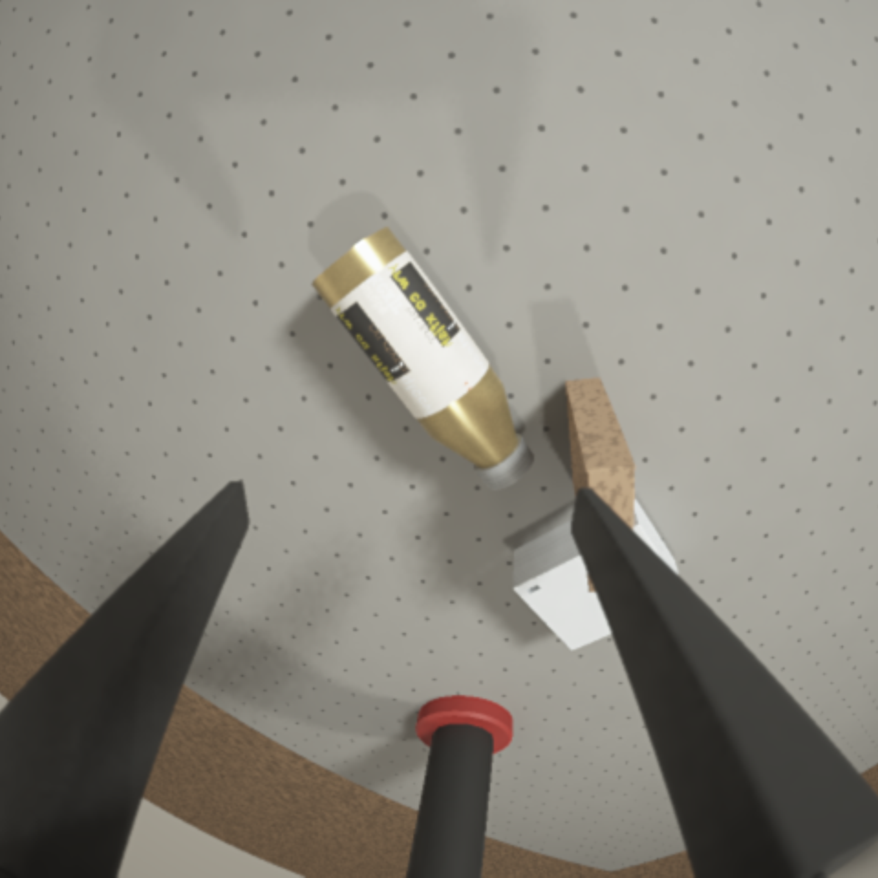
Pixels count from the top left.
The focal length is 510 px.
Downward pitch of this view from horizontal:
61°
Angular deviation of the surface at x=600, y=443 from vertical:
0°
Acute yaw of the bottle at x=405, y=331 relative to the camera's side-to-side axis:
54°
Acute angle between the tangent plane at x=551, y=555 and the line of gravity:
0°
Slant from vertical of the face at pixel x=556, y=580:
89°
